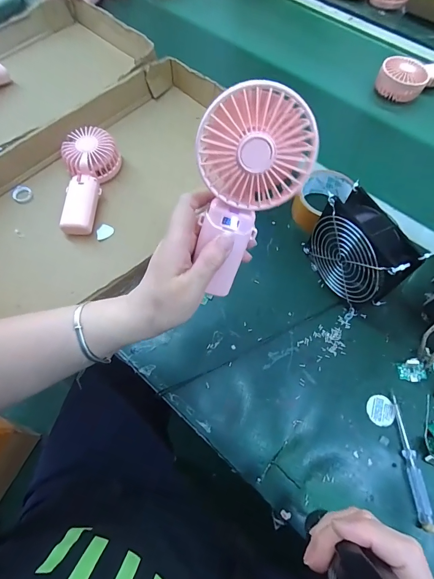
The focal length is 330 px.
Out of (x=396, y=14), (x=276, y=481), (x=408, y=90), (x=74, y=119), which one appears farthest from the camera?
(x=396, y=14)

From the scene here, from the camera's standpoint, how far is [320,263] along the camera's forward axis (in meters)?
0.46

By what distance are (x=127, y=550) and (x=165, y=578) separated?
1.35 inches

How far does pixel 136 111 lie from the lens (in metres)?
0.60

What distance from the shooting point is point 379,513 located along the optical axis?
35.6 centimetres

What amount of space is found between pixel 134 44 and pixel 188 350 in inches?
23.30

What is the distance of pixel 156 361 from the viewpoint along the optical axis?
423mm

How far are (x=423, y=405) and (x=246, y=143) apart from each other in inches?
14.52

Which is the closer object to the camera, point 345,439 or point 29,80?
point 345,439

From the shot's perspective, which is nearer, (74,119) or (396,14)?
(74,119)

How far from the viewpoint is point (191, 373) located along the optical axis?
1.369ft

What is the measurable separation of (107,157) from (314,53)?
0.54 m

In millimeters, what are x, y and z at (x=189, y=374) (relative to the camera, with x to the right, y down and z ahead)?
(-35, 107, 417)

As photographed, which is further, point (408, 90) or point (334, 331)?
point (408, 90)

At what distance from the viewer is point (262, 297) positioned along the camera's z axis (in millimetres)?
463

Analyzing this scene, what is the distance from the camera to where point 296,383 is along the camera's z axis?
0.41 m

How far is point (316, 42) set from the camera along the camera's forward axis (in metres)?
0.74

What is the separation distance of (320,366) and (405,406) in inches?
4.13

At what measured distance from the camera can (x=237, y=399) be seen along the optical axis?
40.3 centimetres

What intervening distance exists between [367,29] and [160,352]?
0.82 metres

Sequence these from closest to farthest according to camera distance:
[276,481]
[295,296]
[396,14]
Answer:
[276,481] < [295,296] < [396,14]

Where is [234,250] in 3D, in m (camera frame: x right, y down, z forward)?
(0.015, -0.035, 0.296)

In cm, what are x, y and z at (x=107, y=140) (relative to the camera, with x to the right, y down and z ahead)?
(-17.2, -23.2, 51.6)
